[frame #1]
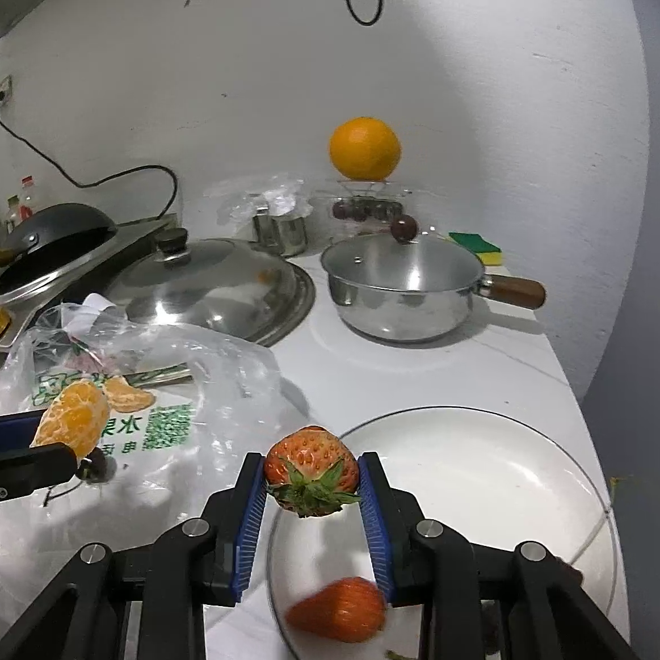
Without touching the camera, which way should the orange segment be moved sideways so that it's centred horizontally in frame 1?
Right.
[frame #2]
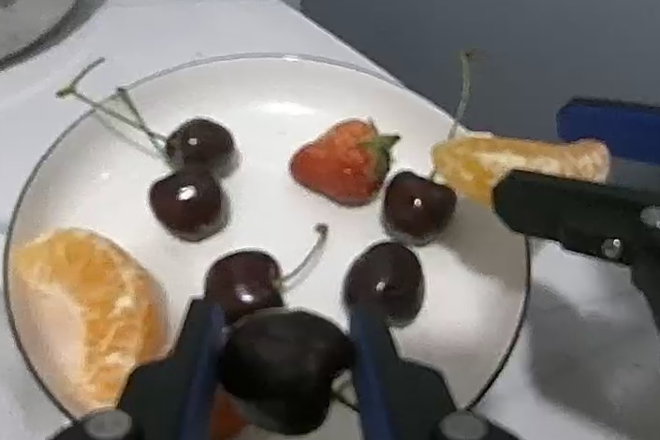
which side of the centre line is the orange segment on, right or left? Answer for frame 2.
Right.
